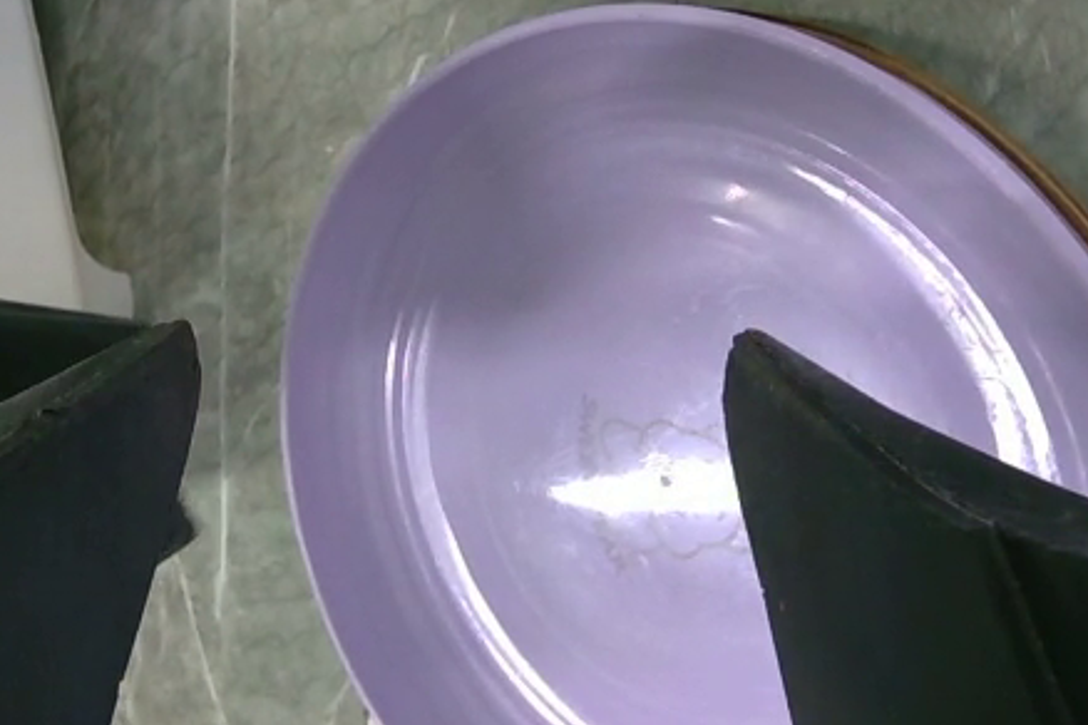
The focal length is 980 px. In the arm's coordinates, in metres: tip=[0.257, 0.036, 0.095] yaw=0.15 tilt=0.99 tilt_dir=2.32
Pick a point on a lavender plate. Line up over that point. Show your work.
Lavender plate: at (622, 184)
Going straight down, the gripper lands at: (714, 281)
Gap right in the picture ~ -0.020 m
Gap up in the picture ~ 0.020 m
Picture right, in the arm's axes = (cos(yaw), sin(yaw)) = (cos(0.15), sin(0.15)) = (0.989, 0.149)
Picture up, in the arm's axes = (-sin(yaw), cos(yaw)) = (-0.149, 0.989)
Move = gap right * picture right + gap up * picture up = -0.020 * (0.989, 0.149) + 0.020 * (-0.149, 0.989) = (-0.023, 0.017) m
Goal = tip + move = (0.257, 0.036) + (-0.023, 0.017) = (0.234, 0.053) m
Length of the move = sqrt((-0.023)**2 + 0.017**2) = 0.029 m
Lined up to begin with (within 0.02 m)? 0.029 >= 0.02, so no
